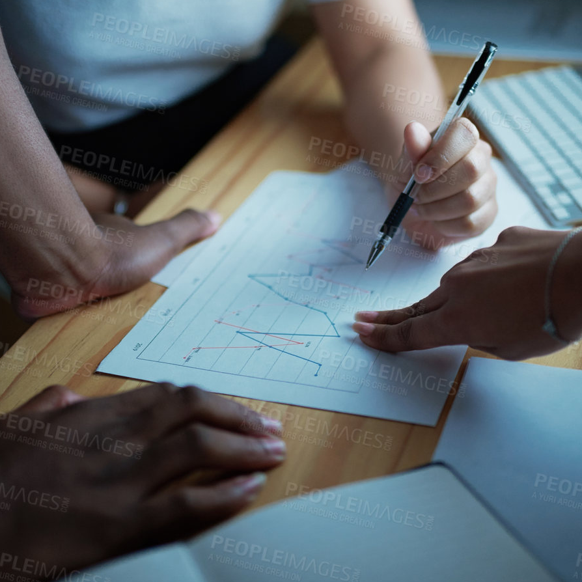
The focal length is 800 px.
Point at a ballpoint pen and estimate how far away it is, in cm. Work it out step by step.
Location: (441, 130)
Edges: (364, 269), (493, 44)
Apparent size = sqrt((493 - 364)^2 + (269 - 44)^2) = 259 px
Real size: about 14.5 cm
Depth = focal length * real size / apparent size = 800 * 14.5 / 259 = 44.8 cm
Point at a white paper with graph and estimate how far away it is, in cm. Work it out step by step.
Location: (304, 303)
Edges: (102, 361), (541, 222)
Apparent size = sqrt((541 - 102)^2 + (361 - 222)^2) = 460 px
Real size: about 24.4 cm
Depth = focal length * real size / apparent size = 800 * 24.4 / 460 = 42.4 cm
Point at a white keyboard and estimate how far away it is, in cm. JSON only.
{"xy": [581, 147], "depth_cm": 51.5}
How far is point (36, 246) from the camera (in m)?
0.43
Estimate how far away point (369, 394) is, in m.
0.38
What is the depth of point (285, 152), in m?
0.55
